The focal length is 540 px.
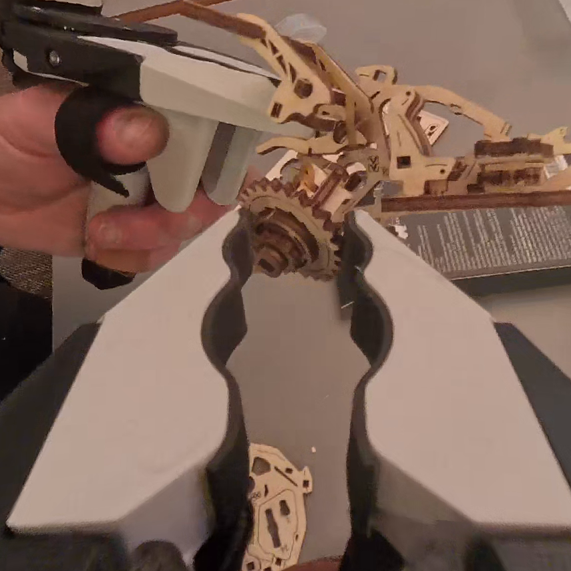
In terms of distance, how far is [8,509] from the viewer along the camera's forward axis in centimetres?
6.6

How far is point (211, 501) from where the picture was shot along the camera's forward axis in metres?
0.072

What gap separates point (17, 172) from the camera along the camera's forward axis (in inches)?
9.39

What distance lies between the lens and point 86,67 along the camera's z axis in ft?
0.627

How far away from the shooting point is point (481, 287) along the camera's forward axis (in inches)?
12.75

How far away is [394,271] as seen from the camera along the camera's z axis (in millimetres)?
106
